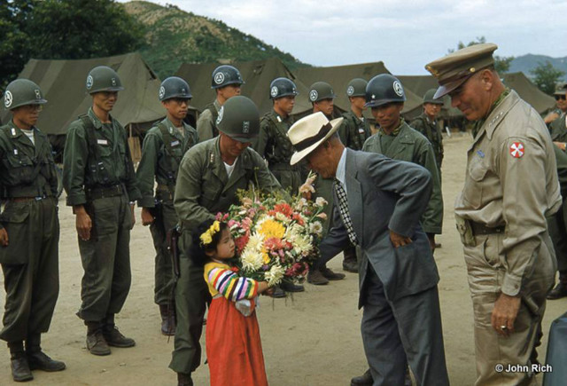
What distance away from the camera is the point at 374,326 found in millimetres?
4496

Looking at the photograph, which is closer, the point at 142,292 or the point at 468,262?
the point at 468,262

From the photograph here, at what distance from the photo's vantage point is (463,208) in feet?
12.9

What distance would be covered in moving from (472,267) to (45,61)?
2860 centimetres

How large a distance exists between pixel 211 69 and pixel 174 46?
36.8 metres

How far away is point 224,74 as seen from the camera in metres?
7.86

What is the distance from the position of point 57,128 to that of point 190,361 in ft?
75.9

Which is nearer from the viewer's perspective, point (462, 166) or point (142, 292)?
point (142, 292)

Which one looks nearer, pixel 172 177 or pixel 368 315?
pixel 368 315

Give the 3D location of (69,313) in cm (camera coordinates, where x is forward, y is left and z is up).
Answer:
(760, 252, -142)

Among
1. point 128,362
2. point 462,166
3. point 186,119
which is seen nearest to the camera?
point 128,362

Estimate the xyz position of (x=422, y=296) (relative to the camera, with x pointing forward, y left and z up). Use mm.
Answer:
(4227, -910, -680)

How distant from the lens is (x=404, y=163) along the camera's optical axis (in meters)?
4.14

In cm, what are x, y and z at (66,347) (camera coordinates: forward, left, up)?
(653, 220, -156)

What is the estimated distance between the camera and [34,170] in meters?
5.96

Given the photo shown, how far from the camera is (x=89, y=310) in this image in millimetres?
6324

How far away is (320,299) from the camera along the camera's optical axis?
8.00 m

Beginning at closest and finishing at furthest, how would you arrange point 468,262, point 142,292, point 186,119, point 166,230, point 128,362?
point 468,262 < point 128,362 < point 166,230 < point 142,292 < point 186,119

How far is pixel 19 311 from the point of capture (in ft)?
19.0

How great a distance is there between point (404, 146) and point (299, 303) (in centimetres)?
281

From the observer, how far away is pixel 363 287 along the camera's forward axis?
14.6 ft

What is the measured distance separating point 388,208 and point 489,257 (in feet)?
2.42

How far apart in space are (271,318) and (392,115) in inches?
110
